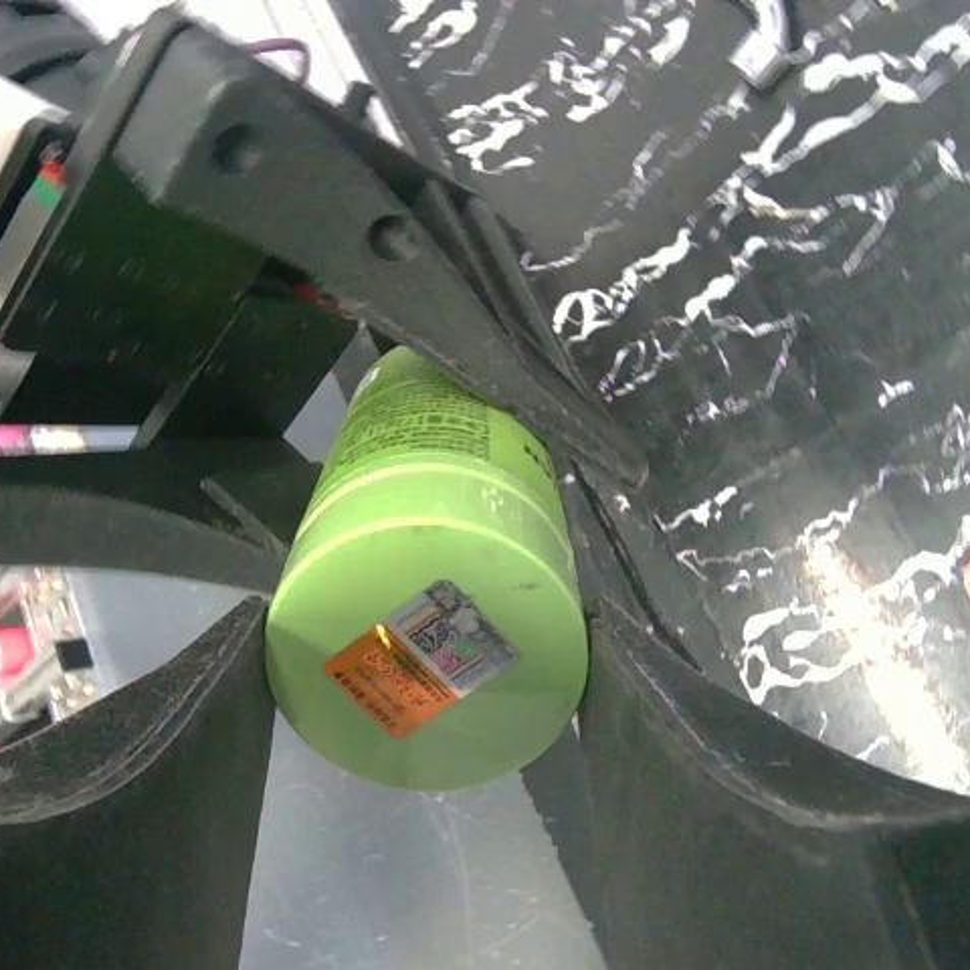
**Distance of the small sticker located at <429, 655> from the gripper fingertips? Answer in cm. Digits only.**
1.7

**side-to-side offset of the orange sticker located at <376, 667> from fingertips
Answer in cm.**
left by 0.8

